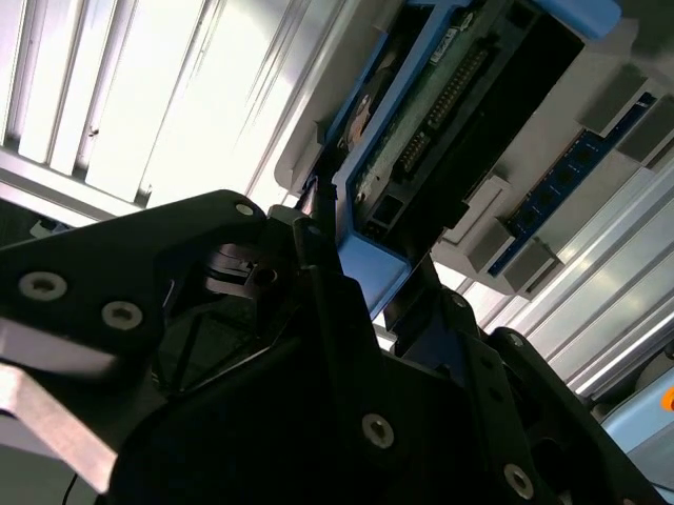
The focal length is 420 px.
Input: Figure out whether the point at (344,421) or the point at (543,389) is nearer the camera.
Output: Of the point at (543,389) and the point at (344,421), nearest the camera position is the point at (344,421).
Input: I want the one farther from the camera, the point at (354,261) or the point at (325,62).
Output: Checking the point at (354,261) against the point at (325,62), the farther from the camera turns out to be the point at (325,62).
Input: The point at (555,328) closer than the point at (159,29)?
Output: No.
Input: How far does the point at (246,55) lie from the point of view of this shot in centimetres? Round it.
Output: The depth at the point at (246,55) is 23 cm.
